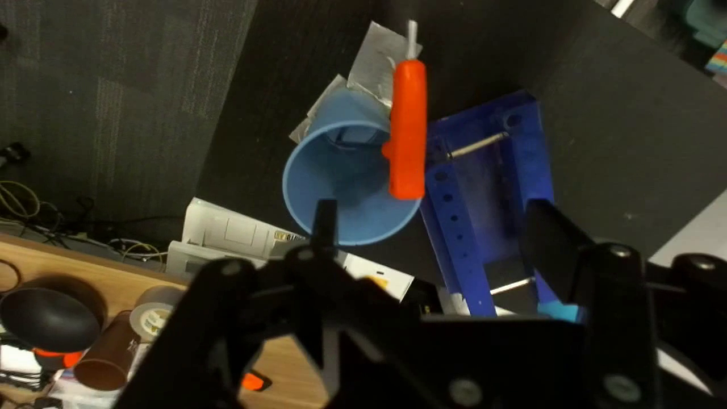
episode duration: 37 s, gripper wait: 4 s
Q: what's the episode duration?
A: 37 s
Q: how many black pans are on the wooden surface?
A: just one
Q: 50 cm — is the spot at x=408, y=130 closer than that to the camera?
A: yep
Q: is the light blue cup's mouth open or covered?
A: open
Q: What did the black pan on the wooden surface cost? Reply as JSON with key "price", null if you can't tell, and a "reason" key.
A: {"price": null, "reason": "can't tell the price from a photo"}
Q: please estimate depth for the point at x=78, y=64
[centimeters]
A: The depth is 118.4 cm.
